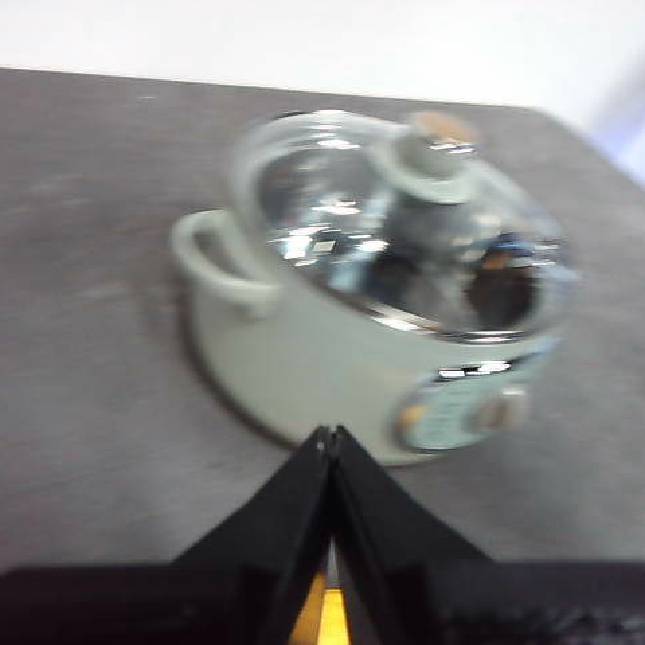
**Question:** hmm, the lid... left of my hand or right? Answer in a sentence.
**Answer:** It's right for the lid.

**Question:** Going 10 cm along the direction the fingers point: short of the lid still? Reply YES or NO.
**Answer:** YES

